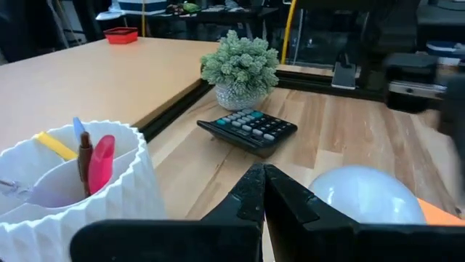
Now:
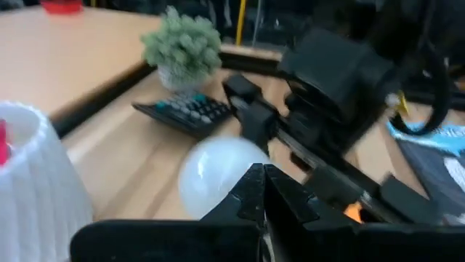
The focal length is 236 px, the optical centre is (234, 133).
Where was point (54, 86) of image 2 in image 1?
[120, 107]
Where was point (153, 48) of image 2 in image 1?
[214, 68]
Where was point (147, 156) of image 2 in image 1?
[213, 175]
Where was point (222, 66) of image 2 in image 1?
[276, 85]
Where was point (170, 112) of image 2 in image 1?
[232, 129]
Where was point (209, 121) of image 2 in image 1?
[272, 139]
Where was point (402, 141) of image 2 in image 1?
out of view
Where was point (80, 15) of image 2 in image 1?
[137, 44]
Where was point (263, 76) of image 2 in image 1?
[316, 93]
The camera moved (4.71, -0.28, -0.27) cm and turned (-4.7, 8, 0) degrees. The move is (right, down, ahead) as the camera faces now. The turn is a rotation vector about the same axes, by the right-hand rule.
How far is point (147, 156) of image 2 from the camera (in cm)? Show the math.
In image 1: (213, 175)
Lens distortion: small
Corrected for the turn = (213, 175) rotated by (4.7, -8, 0) degrees = (180, 156)
Parallax in x = 180 - 147 = 33 px
Pixels from centre = 180 - 234 = -54 px
Depth = (focal length * move right - pixels from centre * move ahead) / parallax = (236 * 4.71 - (-54) * (-0.27)) / 33 = (1111.56 - 14.58) / 33 = 1096.98 / 33 = 33.2 cm
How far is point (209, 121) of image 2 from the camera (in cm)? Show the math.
In image 1: (272, 139)
Lens distortion: small
Corrected for the turn = (272, 139) rotated by (4.7, -8, 0) degrees = (239, 120)
Parallax in x = 239 - 209 = 30 px
Pixels from centre = 239 - 234 = 5 px
Depth = (focal length * move right - pixels from centre * move ahead) / parallax = (236 * 4.71 - 5 * (-0.27)) / 30 = (1111.56 - (-1.35)) / 30 = 1112.91 / 30 = 37.1 cm
